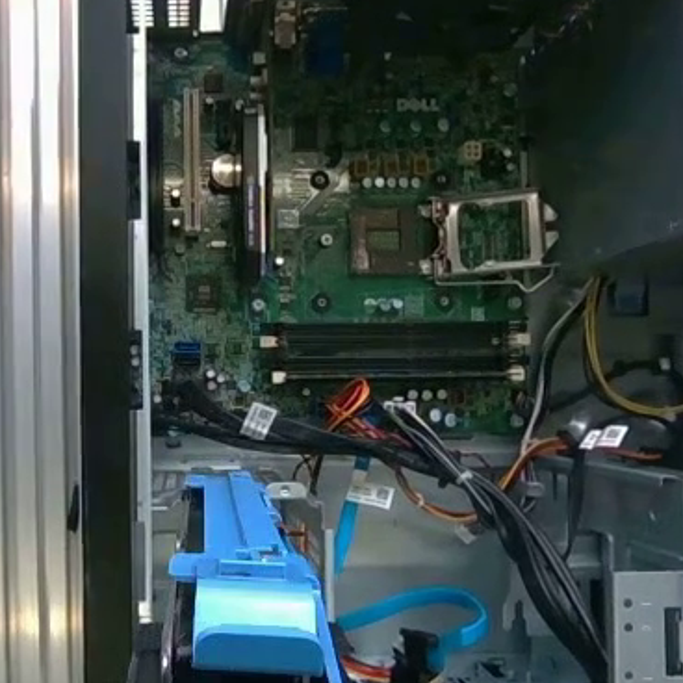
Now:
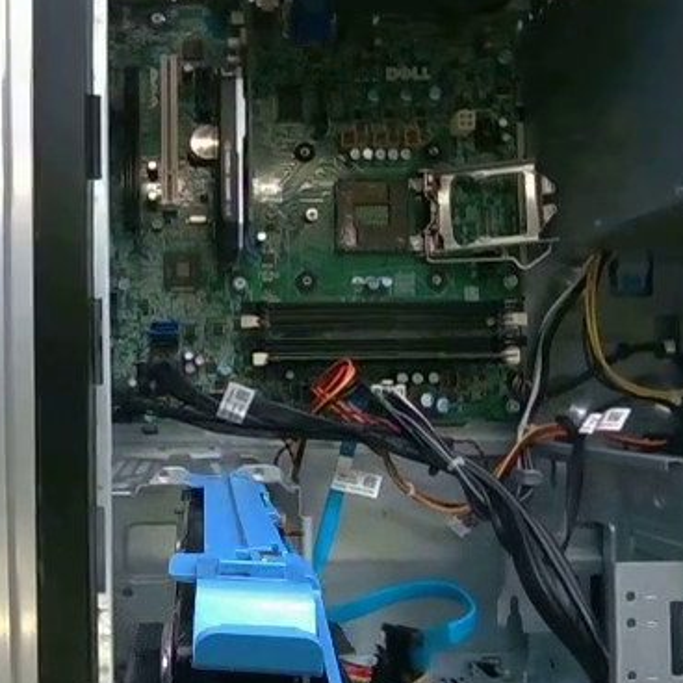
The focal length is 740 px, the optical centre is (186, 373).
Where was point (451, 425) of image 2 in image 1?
[458, 439]
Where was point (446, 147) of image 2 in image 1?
[453, 176]
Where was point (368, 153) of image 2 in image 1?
[380, 181]
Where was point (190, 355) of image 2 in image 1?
[211, 373]
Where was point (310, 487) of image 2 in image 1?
[328, 499]
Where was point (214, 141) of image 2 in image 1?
[234, 171]
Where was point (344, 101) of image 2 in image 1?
[356, 131]
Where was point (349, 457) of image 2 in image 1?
[364, 470]
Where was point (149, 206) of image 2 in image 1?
[172, 232]
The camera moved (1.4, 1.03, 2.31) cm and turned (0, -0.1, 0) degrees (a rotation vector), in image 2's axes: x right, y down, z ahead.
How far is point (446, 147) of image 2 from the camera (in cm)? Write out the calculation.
Same point in image 1: (453, 176)
Lens distortion: small
With the camera's turn undone = (453, 176) rotated by (0, 0.1, 0) degrees = (454, 176)
Parallax in y = 176 - 147 = 29 px
Pixels from centre = 176 - 373 = -197 px
Depth = (focal length × move down - pixels from centre × move ahead) / parallax = (740 × 1.03 - (-197) × 2.31) / 29 = (762.2 - (-455.07)) / 29 = 1217.27 / 29 = 42.0 cm
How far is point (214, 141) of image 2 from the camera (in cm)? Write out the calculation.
Same point in image 1: (234, 171)
Lens distortion: small
With the camera's turn undone = (234, 171) rotated by (0, 0.1, 0) degrees = (235, 171)
Parallax in y = 171 - 141 = 30 px
Pixels from centre = 171 - 373 = -202 px
Depth = (focal length × move down - pixels from centre × move ahead) / parallax = (740 × 1.03 - (-202) × 2.31) / 30 = (762.2 - (-466.62)) / 30 = 1228.82 / 30 = 41.0 cm
